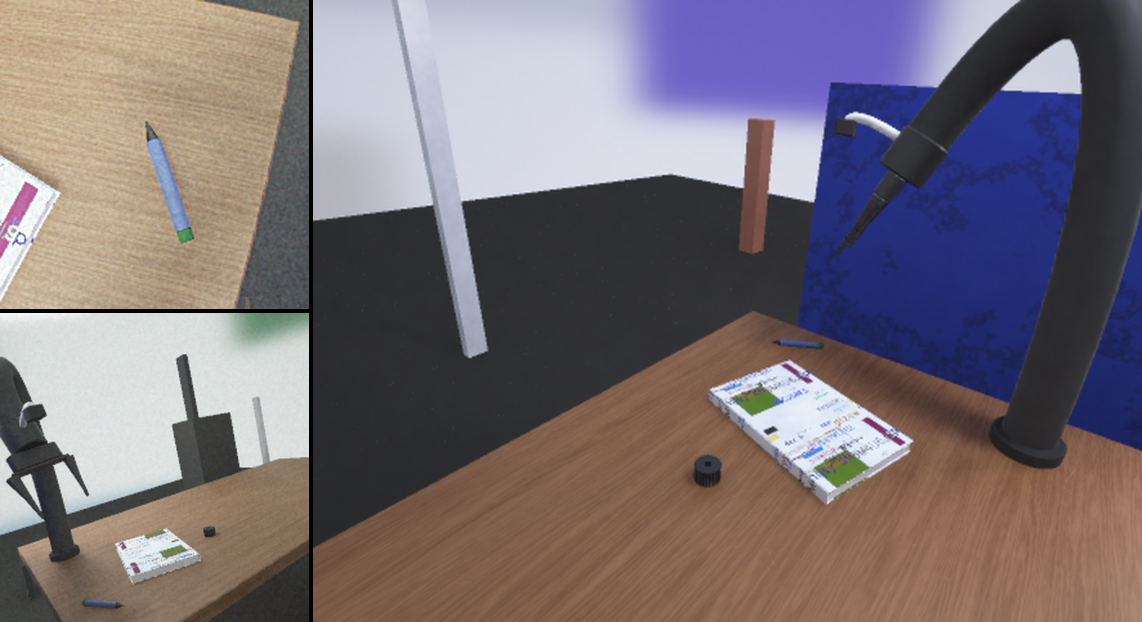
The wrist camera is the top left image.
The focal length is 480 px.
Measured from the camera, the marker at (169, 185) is 0.36 m away.
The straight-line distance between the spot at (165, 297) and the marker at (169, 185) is 0.09 m.
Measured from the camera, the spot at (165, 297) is 0.36 m away.
